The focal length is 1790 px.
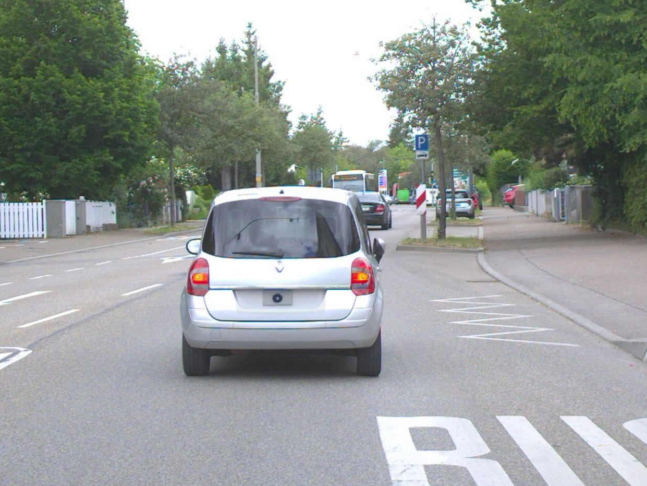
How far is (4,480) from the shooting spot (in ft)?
31.4

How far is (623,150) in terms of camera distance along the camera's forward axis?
150ft

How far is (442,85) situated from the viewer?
4377 cm

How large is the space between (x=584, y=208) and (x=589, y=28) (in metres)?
18.6

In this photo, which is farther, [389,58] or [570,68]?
[389,58]

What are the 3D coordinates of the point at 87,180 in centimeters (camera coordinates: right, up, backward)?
(-867, 226, -6564)

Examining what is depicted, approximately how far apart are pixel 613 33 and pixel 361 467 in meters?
32.9

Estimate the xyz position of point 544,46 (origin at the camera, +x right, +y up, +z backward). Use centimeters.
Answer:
(531, 467, -4284)

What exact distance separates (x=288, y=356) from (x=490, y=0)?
3205 cm

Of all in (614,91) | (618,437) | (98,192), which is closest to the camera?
(618,437)

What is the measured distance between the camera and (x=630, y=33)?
44420 mm

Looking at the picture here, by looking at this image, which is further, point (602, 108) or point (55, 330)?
point (602, 108)

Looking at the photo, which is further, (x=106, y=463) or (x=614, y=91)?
(x=614, y=91)

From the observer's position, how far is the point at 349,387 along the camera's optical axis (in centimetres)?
1409

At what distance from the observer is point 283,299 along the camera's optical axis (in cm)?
1392

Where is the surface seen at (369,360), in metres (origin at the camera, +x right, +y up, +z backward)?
(0.37, -0.93, -14.33)

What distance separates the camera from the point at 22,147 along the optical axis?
6562 centimetres

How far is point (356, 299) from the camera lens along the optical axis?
45.6 ft

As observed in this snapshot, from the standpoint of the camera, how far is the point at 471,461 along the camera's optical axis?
1021 centimetres

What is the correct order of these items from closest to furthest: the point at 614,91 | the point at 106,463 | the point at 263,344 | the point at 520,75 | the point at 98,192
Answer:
1. the point at 106,463
2. the point at 263,344
3. the point at 614,91
4. the point at 520,75
5. the point at 98,192

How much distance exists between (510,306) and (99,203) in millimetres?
43454

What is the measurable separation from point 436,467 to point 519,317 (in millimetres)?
11977

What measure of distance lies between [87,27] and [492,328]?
157ft
